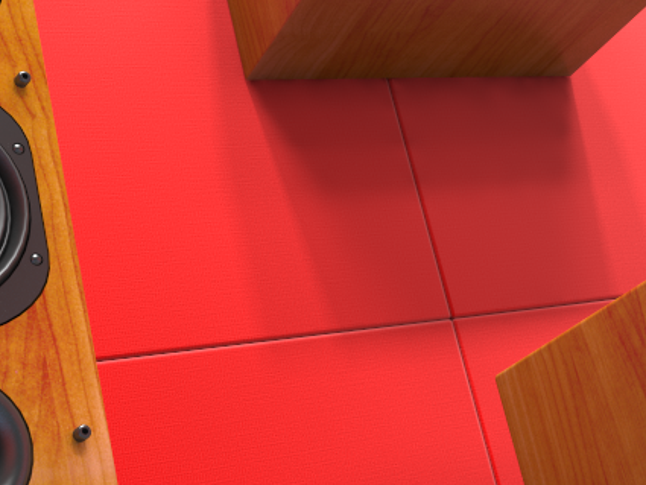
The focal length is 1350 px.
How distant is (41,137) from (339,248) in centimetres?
72

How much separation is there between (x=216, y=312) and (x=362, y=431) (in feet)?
0.70

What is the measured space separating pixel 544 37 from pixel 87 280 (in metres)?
0.67

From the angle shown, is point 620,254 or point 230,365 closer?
point 230,365

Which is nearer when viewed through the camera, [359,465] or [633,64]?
[359,465]

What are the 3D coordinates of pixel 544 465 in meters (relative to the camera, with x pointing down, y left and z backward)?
(0.21, -0.21, -1.25)

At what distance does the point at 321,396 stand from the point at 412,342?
140mm

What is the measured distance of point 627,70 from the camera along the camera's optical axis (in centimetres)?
193

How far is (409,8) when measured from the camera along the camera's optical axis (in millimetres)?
1579

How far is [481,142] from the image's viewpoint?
5.81ft

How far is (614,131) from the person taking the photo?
1.87 metres

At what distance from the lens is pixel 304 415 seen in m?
1.53

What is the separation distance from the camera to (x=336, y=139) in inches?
66.4

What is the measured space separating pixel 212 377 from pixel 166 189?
0.23 m

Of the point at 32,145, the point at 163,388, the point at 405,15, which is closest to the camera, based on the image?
the point at 32,145

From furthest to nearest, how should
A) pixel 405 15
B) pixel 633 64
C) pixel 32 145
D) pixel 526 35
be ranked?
1. pixel 633 64
2. pixel 526 35
3. pixel 405 15
4. pixel 32 145

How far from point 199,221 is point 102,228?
0.37 feet

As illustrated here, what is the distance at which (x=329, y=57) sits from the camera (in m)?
1.66

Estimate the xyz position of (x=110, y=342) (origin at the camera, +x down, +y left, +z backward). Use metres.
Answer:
(0.11, 0.22, -1.48)

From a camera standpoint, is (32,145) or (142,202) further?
(142,202)

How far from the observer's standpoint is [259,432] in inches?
59.0

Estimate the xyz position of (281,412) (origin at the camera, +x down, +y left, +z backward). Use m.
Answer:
(0.19, 0.04, -1.52)

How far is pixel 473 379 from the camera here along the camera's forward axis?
1.63m
